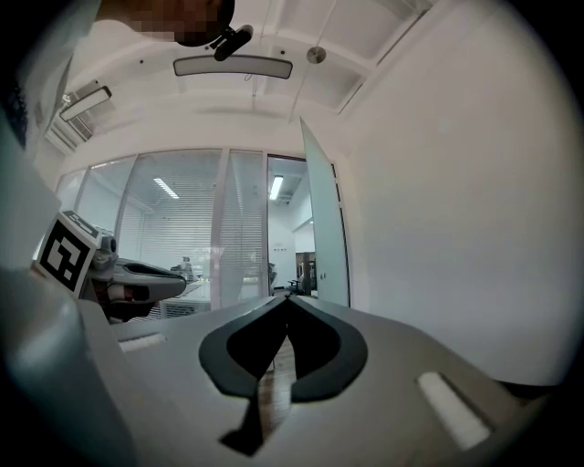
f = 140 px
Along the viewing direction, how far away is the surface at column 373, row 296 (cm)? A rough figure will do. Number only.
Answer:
128
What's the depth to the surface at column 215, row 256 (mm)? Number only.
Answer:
1015
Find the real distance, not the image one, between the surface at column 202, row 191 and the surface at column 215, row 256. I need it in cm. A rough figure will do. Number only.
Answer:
59
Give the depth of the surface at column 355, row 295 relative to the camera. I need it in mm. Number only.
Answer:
1296
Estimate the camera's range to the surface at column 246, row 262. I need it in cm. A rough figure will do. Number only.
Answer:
109
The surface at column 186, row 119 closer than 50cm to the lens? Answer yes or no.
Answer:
no
